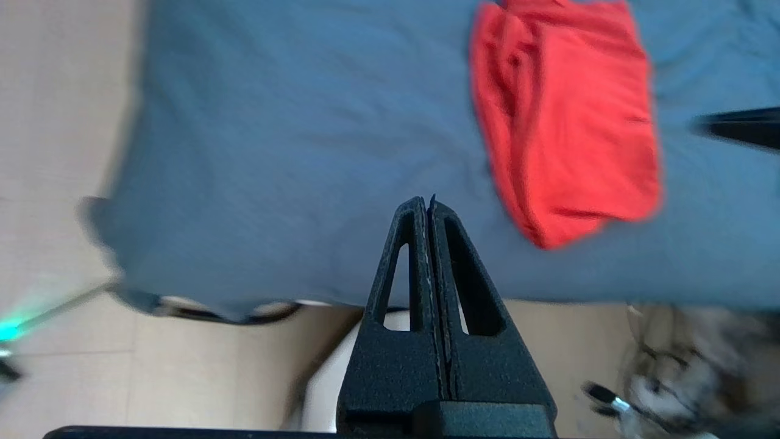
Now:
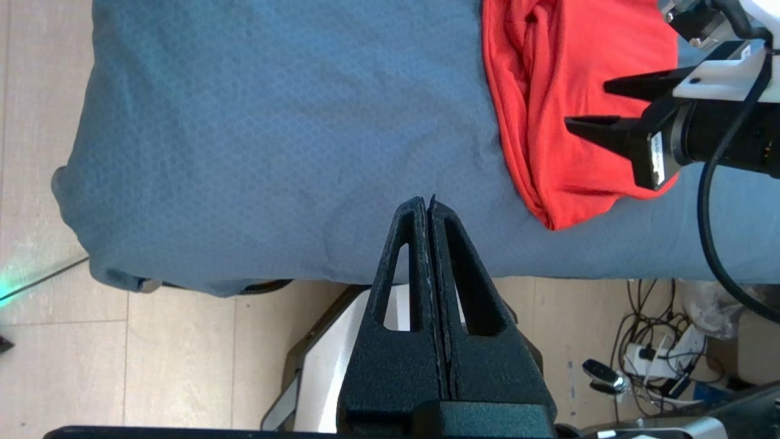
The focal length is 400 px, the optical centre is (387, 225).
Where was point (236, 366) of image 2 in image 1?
[239, 398]
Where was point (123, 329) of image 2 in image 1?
[129, 360]
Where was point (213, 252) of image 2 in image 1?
[227, 269]
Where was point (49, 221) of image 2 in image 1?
[67, 253]
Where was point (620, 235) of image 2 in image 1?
[609, 256]
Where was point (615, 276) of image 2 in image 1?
[608, 297]
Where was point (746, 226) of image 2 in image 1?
[731, 248]
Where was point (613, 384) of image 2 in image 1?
[613, 403]
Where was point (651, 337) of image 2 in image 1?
[655, 368]
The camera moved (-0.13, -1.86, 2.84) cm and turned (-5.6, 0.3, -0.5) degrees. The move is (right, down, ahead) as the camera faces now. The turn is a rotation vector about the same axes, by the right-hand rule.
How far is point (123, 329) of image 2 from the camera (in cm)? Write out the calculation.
Same point in image 1: (129, 360)
Lens distortion: small
Corrected for the turn = (129, 360) rotated by (5.6, -0.3, 0.5) degrees = (132, 316)
Disparity in y = 316 - 329 = -13 px
Pixels from centre = 316 - 225 = 91 px
Depth = (focal length × move down - pixels from centre × move ahead) / disparity = (400 × (-1.86) - 91 × 2.84) / (-13) = (-744 - 258.44) / (-13) = -1002.44 / (-13) = 77.1 cm
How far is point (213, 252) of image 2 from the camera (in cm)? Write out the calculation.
Same point in image 1: (227, 269)
Lens distortion: small
Corrected for the turn = (227, 269) rotated by (5.6, -0.3, 0.5) degrees = (225, 228)
Disparity in y = 228 - 252 = -24 px
Pixels from centre = 228 - 225 = 3 px
Depth = (focal length × move down - pixels from centre × move ahead) / disparity = (400 × (-1.86) - 3 × 2.84) / (-24) = (-744 - 8.52) / (-24) = -752.52 / (-24) = 31.4 cm
